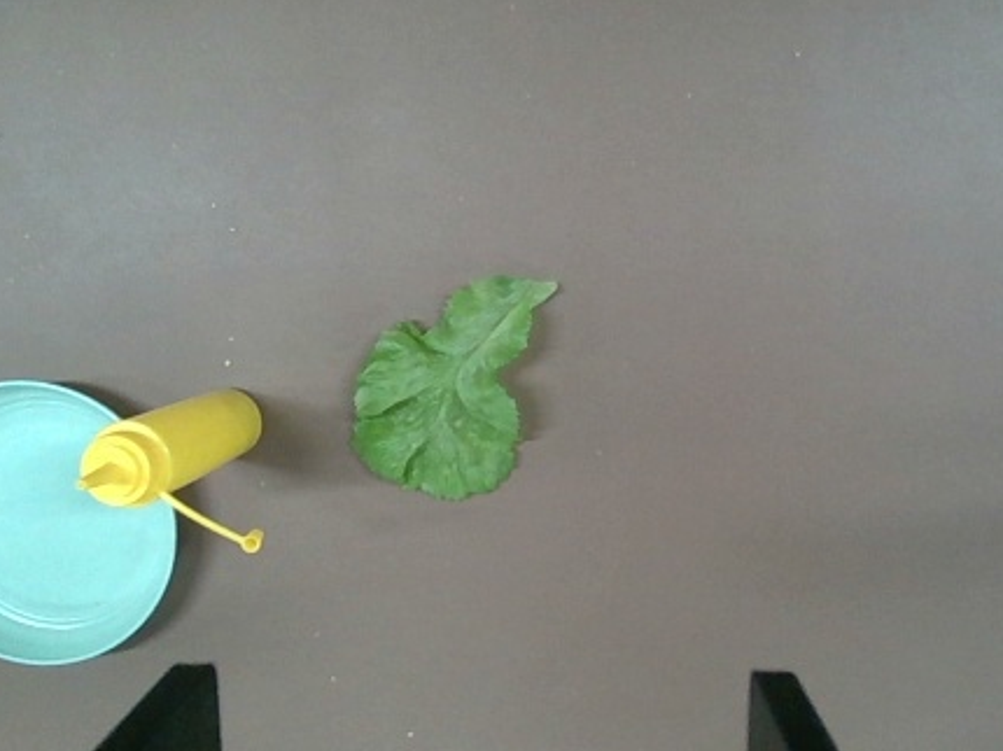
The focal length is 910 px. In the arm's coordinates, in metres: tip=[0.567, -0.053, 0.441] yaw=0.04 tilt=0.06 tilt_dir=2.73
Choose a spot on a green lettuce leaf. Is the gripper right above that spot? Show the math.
Green lettuce leaf: pixel (435, 406)
Spot straight below the gripper: (567, 394)
Gap right in the picture ≈ -0.086 m
Gap up in the picture ≈ -0.007 m
Picture right, in the arm's axes = (cos(yaw), sin(yaw)) = (cos(0.04), sin(0.04)) = (0.999, 0.040)
Picture up, in the arm's axes = (-sin(yaw), cos(yaw)) = (-0.040, 0.999)
Move = gap right · picture right + gap up · picture up = -0.086 · (0.999, 0.040) + (-0.007) · (-0.040, 0.999) = (-0.086, -0.010) m
Target = tip + move = (0.567, -0.053) + (-0.086, -0.010) = (0.481, -0.063) m
Distance to move = √((-0.086)² + (-0.010)²) = 0.087 m
Lined up (within 0.02 m)? 0.087 ≥ 0.02, so no
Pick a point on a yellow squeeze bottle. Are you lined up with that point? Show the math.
Yellow squeeze bottle: pixel (155, 453)
Spot straight below the gripper: (567, 394)
Gap right in the picture ≈ -0.213 m
Gap up in the picture ≈ -0.013 m
Picture right, in the arm's axes = (cos(yaw), sin(yaw)) = (cos(0.04), sin(0.04)) = (0.999, 0.040)
Picture up, in the arm's axes = (-sin(yaw), cos(yaw)) = (-0.040, 0.999)
Move = gap right · picture right + gap up · picture up = -0.213 · (0.999, 0.040) + (-0.013) · (-0.040, 0.999) = (-0.212, -0.022) m
Target = tip + move = (0.567, -0.053) + (-0.212, -0.022) = (0.355, -0.075) m
Distance to move = √((-0.212)² + (-0.022)²) = 0.213 m
Lined up (within 0.02 m)? 0.213 ≥ 0.02, so no
